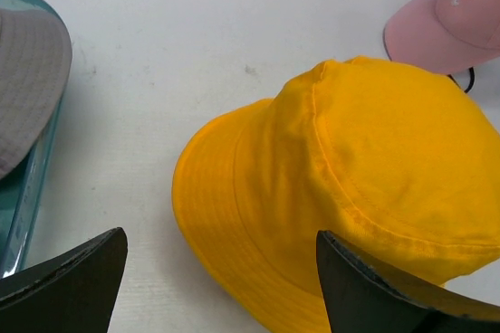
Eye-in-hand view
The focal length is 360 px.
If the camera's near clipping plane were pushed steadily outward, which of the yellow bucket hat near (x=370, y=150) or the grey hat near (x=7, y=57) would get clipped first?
The yellow bucket hat.
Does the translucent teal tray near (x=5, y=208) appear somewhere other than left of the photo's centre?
No.
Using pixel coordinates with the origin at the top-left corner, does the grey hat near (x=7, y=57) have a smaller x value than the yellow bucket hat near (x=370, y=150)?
Yes.
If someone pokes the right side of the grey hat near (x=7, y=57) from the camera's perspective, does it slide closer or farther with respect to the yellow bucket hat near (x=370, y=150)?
Farther.
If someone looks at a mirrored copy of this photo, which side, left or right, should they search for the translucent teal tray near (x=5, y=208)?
Right.
